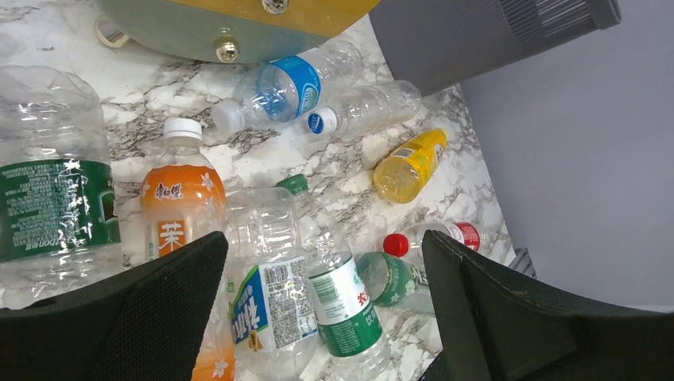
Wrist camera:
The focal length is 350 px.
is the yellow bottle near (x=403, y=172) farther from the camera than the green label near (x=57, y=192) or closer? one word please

farther

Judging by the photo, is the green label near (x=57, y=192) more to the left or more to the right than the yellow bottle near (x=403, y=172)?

left

